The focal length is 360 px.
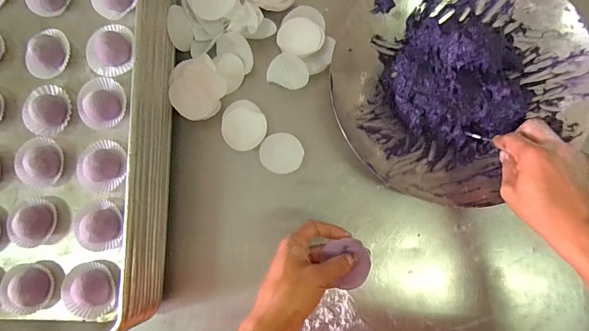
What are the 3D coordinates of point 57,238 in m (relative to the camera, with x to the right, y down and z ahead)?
(-0.277, 0.086, 0.411)

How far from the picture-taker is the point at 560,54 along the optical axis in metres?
0.46

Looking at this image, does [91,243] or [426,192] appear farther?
[426,192]

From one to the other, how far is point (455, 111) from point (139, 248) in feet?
1.36

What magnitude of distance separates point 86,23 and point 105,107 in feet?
0.43

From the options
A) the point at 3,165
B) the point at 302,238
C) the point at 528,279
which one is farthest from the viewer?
the point at 528,279

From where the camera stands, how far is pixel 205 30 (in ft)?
1.70

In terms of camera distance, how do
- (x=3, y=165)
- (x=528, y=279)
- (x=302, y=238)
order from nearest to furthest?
(x=302, y=238), (x=3, y=165), (x=528, y=279)

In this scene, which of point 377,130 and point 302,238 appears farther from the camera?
point 377,130

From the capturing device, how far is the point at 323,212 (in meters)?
0.50

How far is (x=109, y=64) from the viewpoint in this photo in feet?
1.39

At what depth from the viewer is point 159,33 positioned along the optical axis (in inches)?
18.36

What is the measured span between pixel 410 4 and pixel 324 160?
239 mm

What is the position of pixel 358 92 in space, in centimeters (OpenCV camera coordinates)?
(8.4, -9.6, 47.4)

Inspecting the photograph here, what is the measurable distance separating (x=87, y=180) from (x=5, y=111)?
15.1 centimetres

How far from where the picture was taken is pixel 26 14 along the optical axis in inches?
18.03

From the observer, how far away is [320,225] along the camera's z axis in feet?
1.37

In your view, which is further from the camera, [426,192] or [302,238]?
[426,192]

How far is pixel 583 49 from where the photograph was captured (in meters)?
0.45

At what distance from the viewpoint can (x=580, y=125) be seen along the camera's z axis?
442 mm

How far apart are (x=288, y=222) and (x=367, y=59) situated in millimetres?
246

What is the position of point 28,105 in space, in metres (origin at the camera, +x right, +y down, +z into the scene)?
(-0.312, -0.070, 0.413)

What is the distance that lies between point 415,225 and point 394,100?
0.560ft
